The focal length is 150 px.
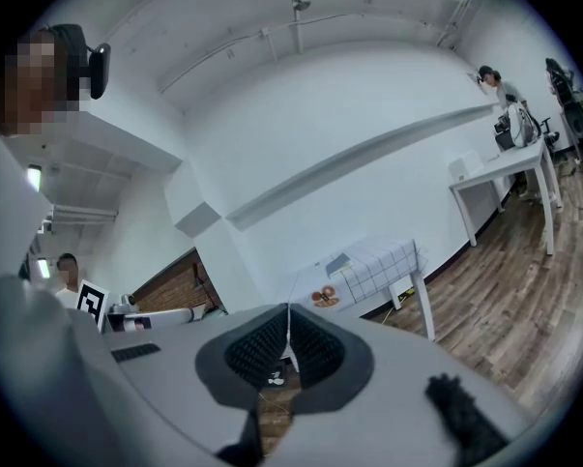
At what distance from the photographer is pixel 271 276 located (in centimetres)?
130.8

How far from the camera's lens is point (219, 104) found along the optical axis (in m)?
1.16

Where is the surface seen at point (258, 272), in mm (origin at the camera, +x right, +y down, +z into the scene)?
(-294, 348, 1264)

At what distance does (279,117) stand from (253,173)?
0.58 metres

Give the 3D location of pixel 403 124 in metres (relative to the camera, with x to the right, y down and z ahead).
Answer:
(1.028, -0.993, 0.936)

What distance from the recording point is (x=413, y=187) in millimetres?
1097

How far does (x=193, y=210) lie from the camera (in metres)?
1.02

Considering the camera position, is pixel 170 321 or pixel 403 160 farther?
pixel 403 160

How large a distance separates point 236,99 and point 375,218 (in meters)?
1.82

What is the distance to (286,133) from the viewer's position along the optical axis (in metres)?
1.08

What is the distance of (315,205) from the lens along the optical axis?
4.026ft

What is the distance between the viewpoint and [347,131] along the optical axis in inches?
40.04

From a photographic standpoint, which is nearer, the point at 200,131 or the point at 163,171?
the point at 163,171

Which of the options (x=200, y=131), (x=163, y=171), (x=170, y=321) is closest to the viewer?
(x=170, y=321)

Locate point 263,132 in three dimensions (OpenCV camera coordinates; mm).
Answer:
(-245, -881, 1108)

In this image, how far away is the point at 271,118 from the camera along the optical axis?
1.09 m

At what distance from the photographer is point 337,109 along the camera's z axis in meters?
1.02

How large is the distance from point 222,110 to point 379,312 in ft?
8.48

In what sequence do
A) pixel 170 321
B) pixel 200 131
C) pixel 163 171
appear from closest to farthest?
pixel 170 321
pixel 163 171
pixel 200 131

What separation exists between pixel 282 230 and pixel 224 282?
2.254 feet

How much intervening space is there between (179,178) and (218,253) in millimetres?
755

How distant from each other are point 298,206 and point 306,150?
0.47 metres

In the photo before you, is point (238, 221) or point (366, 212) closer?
point (366, 212)
